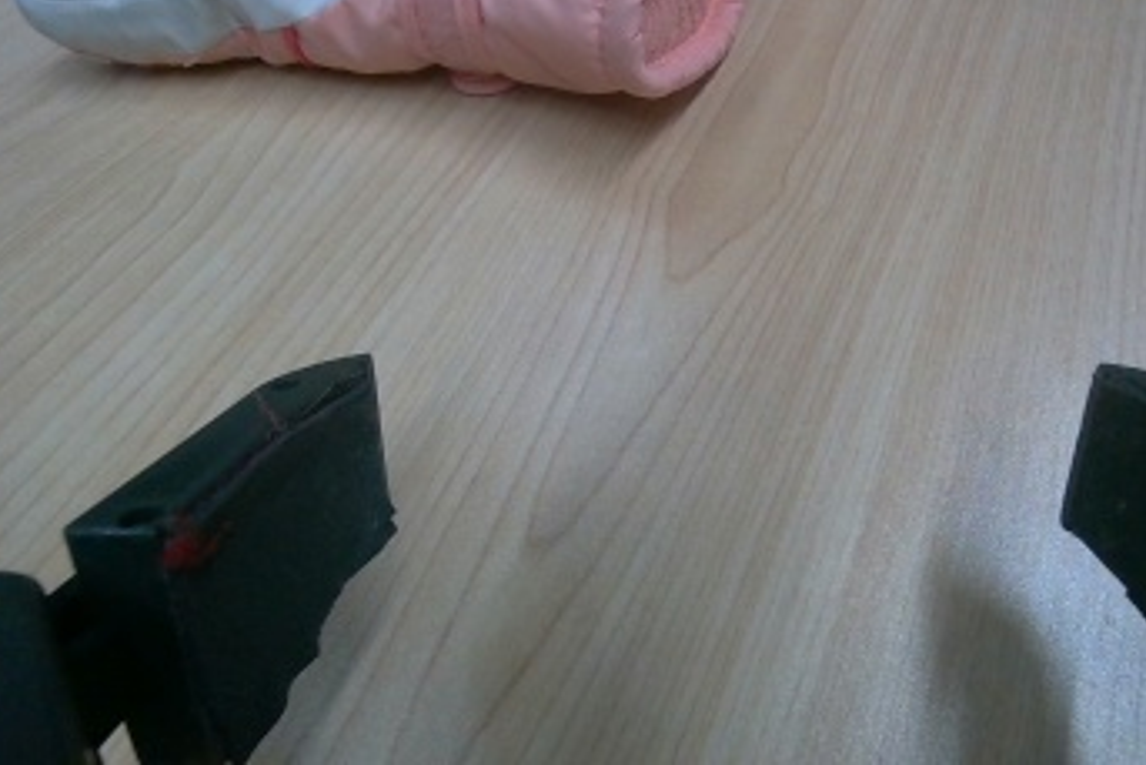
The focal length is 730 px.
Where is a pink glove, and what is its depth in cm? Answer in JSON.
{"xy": [593, 28], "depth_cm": 14.6}
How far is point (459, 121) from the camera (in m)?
0.178
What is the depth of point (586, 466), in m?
0.122
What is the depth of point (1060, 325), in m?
0.130
